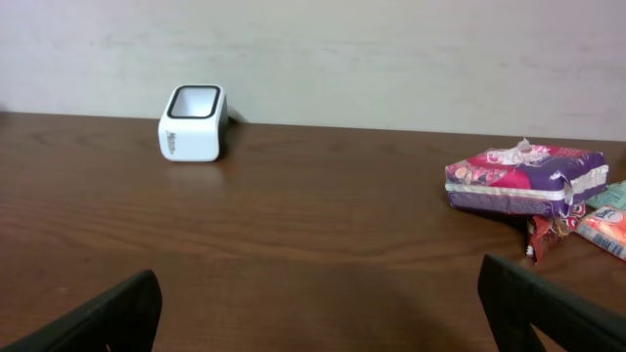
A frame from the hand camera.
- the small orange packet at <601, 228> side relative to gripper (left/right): right
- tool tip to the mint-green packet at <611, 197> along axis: 25.0 centimetres
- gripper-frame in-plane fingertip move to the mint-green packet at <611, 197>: 34.6 centimetres right / 10.3 centimetres down
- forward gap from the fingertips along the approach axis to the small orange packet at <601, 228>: 20.8 centimetres
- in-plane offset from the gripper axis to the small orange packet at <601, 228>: 30.4 centimetres right / 11.7 centimetres down
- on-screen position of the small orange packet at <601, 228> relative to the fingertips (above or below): above
